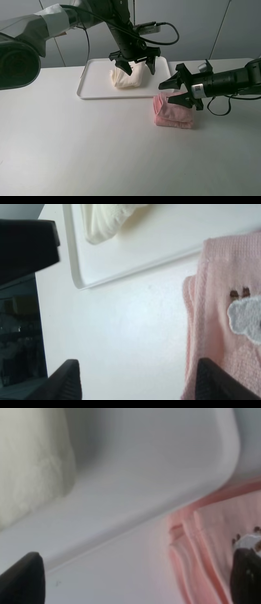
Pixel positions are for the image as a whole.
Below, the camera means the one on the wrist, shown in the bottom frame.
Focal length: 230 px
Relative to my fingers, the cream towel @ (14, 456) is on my left.
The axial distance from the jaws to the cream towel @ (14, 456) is 3.8 cm.
